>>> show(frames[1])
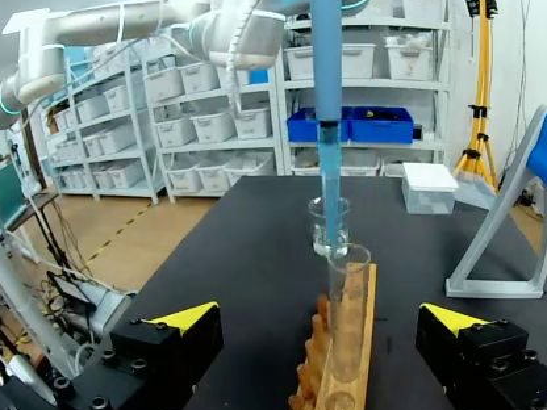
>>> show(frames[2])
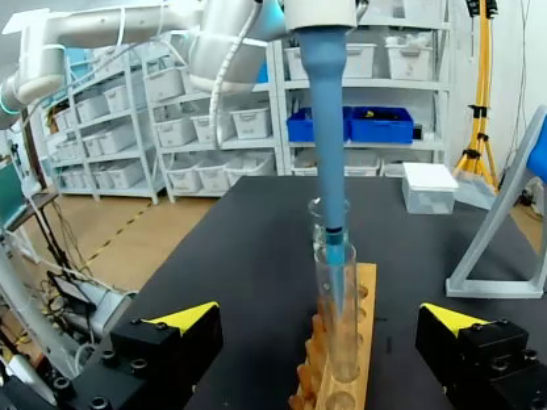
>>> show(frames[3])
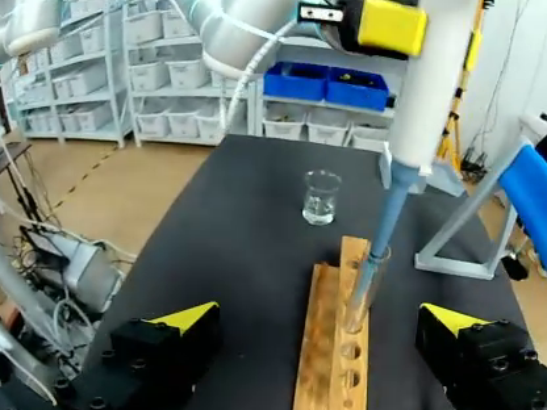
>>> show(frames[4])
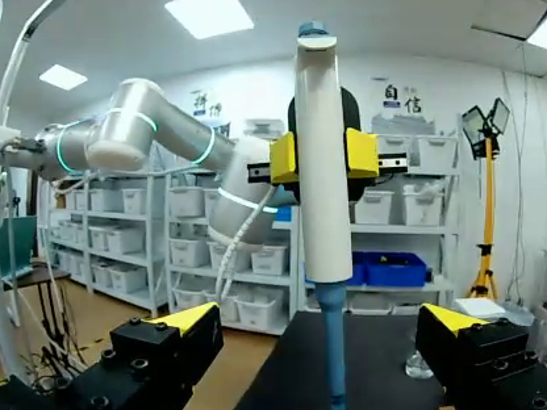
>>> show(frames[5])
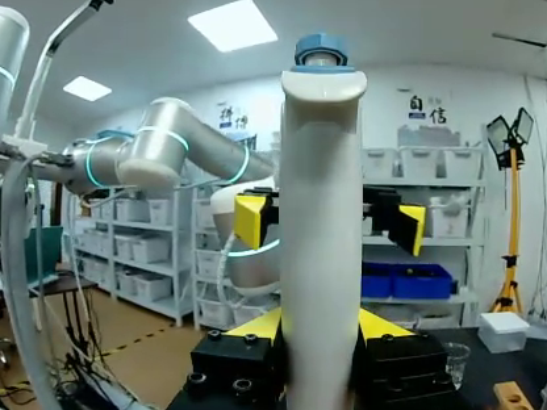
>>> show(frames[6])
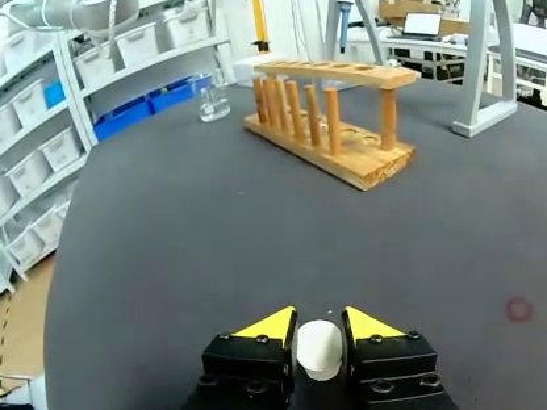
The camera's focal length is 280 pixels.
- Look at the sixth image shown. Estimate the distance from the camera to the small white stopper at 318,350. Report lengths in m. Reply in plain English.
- The small white stopper at 318,350 has a depth from the camera of 0.088 m.
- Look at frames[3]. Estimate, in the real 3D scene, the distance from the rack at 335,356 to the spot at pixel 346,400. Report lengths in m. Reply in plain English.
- Going straight from the rack at 335,356 to the spot at pixel 346,400 covers 0.047 m.
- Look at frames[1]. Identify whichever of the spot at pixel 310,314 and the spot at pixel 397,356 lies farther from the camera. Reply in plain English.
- Depth comparison of the spot at pixel 310,314 and the spot at pixel 397,356: the farther is the spot at pixel 310,314.
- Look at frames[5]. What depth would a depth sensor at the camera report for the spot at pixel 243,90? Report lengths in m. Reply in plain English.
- The camera is separated from the spot at pixel 243,90 by 2.945 m.
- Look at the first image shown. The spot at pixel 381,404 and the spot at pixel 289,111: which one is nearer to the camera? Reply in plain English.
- Comparing the spot at pixel 381,404 and the spot at pixel 289,111, the smaller distance from the camera belongs to the spot at pixel 381,404.
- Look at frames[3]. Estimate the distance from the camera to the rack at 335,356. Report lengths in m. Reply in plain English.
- The rack at 335,356 sits 0.238 m from the camera.
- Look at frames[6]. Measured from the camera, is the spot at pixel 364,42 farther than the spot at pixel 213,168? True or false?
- true
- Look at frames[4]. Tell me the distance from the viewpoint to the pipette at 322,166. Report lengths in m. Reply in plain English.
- The estimated depth of the pipette at 322,166 from the camera is 0.129 m.
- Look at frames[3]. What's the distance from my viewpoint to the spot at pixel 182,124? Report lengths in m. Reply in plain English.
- The distance from the camera to the spot at pixel 182,124 is 2.125 m.
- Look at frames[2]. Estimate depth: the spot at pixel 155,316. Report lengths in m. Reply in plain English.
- The distance between the lens and the spot at pixel 155,316 is 0.370 m.
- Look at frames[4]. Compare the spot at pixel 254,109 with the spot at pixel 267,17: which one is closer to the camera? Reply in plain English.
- From the camera's viewpoint, the closer of the spot at pixel 254,109 and the spot at pixel 267,17 is the spot at pixel 267,17.
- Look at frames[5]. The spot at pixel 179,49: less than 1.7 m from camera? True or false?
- false
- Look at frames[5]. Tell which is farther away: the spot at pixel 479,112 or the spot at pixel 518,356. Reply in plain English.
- Depth comparison of the spot at pixel 479,112 and the spot at pixel 518,356: the farther is the spot at pixel 479,112.
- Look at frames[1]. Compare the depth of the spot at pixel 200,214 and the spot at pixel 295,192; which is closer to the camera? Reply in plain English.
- Measured from the camera, the closer of the spot at pixel 200,214 and the spot at pixel 295,192 is the spot at pixel 295,192.
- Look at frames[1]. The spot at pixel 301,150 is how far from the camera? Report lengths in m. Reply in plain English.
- The depth of the spot at pixel 301,150 is 2.256 m.
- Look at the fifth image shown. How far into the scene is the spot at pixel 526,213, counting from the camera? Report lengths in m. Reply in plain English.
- The distance from the camera to the spot at pixel 526,213 is 1.698 m.
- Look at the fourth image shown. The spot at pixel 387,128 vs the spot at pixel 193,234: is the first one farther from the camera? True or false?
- false
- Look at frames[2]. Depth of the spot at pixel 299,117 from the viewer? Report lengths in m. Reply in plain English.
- The camera sees the spot at pixel 299,117 at a depth of 2.028 m.
